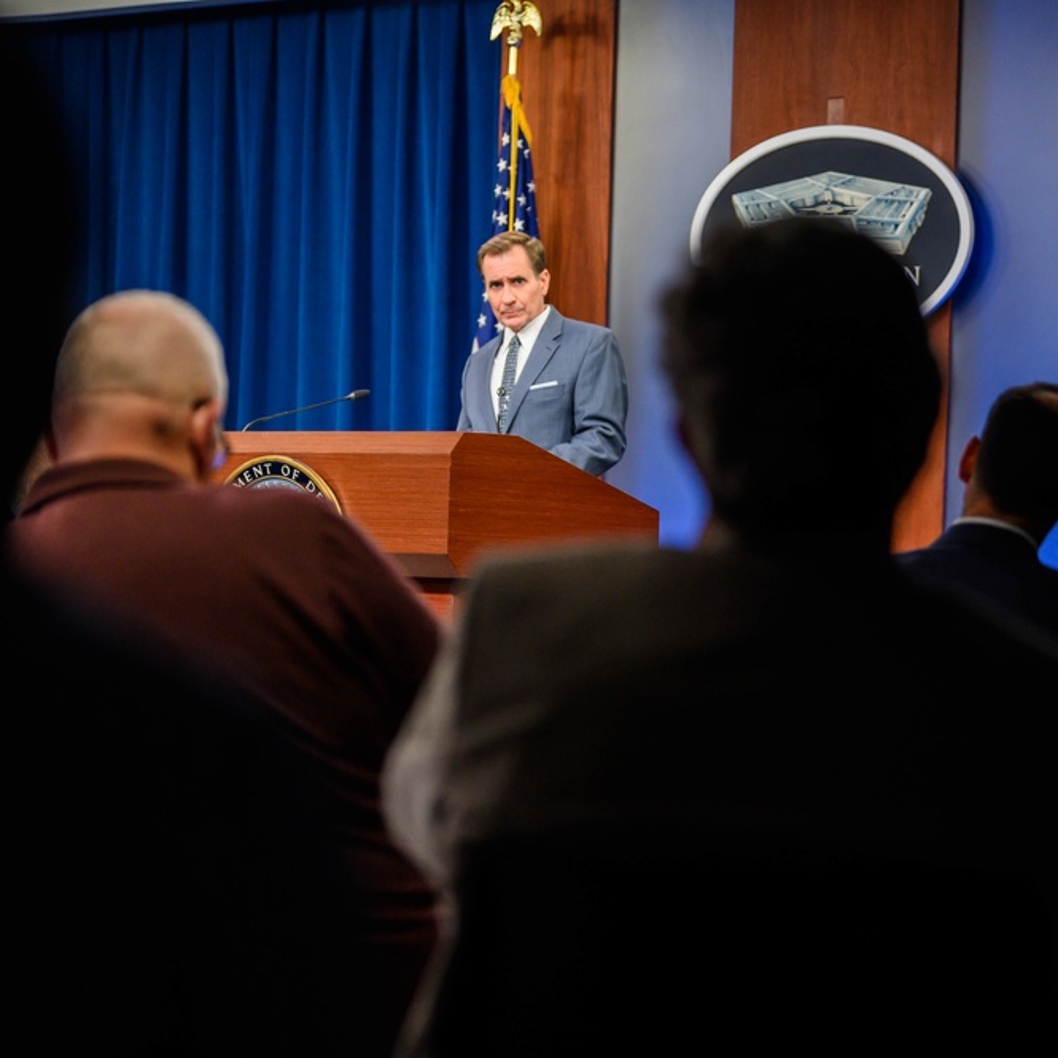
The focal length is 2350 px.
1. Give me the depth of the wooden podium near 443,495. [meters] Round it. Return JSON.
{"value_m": 4.5}
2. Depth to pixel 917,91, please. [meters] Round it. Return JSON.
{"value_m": 6.2}
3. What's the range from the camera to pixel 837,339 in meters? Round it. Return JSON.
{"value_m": 2.7}
